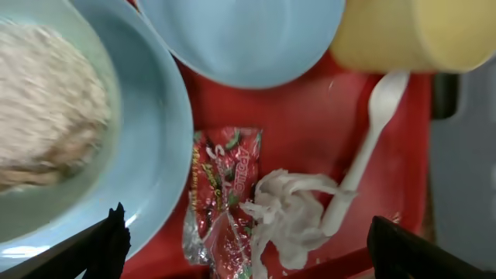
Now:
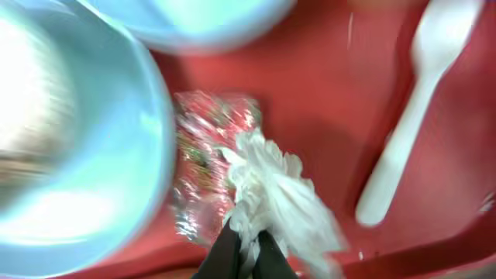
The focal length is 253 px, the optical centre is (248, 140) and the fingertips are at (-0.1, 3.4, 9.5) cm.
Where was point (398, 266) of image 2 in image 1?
[340, 268]
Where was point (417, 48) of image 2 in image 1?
[370, 108]
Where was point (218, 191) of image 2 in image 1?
[224, 209]
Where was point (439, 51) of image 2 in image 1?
[383, 112]
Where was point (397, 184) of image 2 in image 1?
[350, 202]
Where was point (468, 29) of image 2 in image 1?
[398, 100]
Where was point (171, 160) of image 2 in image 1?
[189, 174]
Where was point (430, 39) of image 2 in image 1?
[378, 103]
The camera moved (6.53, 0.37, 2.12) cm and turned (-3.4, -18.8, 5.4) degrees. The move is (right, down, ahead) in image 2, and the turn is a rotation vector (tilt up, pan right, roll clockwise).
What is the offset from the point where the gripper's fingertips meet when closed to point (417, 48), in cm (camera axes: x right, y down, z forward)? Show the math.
In image 1: (370, 108)
Lens distortion: small
Without the rotation = (370, 108) rotated by (3.4, 18.8, -5.4) degrees = (494, 63)
Shift in x = 494 - 417 = 77 px
Pixels from centre = 494 - 248 = 246 px
Depth = (focal length · move right - pixels from centre · move ahead) / shift = (253 · 6.53 - 246 · 2.12) / 77 = (1652.09 - 521.52) / 77 = 1130.57 / 77 = 14.7 cm
Right of the camera ≈ 10.0 cm
Down from the camera ≈ -5.4 cm
From the fingertips = (right, down, depth) - fingertips = (10.0, -5.4, 14.7) - (-0.1, 3.4, 9.5) = (10.1, -8.8, 5.2) cm
If I closed now, would that point be between the fingertips? no
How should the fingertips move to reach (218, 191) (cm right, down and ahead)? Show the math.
In image 1: (224, 209)
Lens distortion: small
Without the rotation = (224, 209) rotated by (3.4, 18.8, -5.4) degrees = (314, 193)
Shift in x = 314 - 218 = 96 px
Pixels from centre = 314 - 248 = 66 px
Depth = (focal length · move right - pixels from centre · move ahead) / shift = (253 · 6.53 - 66 · 2.12) / 96 = (1652.09 - 139.92) / 96 = 1512.17 / 96 = 15.8 cm
Right of the camera = (x - centre x) · depth / focal length = (218 - 248) · 15.8 / 253 = -1.9 cm
Down from the camera = (y - centre y) · depth / focal length = (191 - 140) · 15.8 / 253 = 3.2 cm
From the fingertips = (right, down, depth) - fingertips = (-1.9, 3.2, 15.8) - (-0.1, 3.4, 9.5) = (-1.8, -0.2, 6.3) cm
If I closed now, would that point be between the fingertips? no
